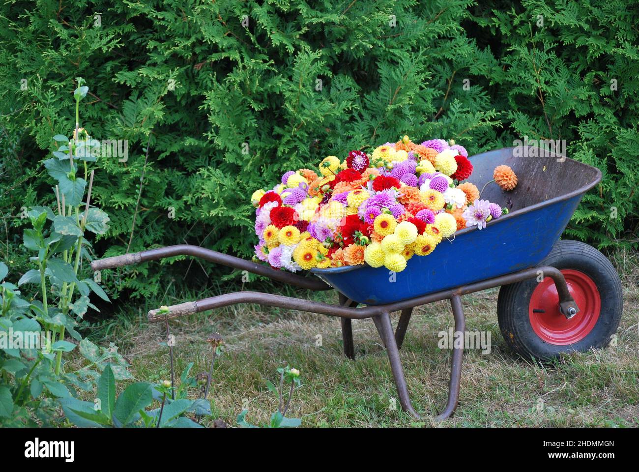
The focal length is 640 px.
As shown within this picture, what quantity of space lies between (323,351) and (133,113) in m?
1.65

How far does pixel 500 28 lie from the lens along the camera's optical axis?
409 centimetres

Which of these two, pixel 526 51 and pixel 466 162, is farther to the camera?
pixel 526 51

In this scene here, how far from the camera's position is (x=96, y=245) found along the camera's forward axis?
148 inches

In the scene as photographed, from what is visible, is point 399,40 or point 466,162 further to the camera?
point 399,40

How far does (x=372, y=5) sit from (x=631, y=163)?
1.91 m

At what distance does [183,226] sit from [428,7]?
2010 mm

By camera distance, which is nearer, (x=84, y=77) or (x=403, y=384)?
(x=403, y=384)

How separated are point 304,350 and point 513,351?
1040 mm

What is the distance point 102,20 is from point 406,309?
7.58ft

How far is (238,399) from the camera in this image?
285 cm

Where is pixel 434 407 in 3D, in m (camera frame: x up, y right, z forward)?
(-0.73, 0.49, 2.71)

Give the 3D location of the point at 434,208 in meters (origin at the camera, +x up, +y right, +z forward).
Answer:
(0.11, 0.45, 2.52)

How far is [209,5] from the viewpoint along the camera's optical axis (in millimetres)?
3410

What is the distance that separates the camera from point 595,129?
4.06 meters

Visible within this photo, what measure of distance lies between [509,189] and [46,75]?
255cm

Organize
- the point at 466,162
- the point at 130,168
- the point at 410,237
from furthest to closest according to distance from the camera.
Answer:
the point at 130,168
the point at 466,162
the point at 410,237

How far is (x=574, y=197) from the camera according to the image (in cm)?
256

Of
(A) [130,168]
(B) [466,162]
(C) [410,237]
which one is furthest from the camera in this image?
(A) [130,168]

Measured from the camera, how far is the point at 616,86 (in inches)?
160

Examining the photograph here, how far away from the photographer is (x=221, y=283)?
155 inches

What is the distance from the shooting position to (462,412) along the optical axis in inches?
105

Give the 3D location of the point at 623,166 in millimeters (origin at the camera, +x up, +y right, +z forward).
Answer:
(432, 1901, 4004)
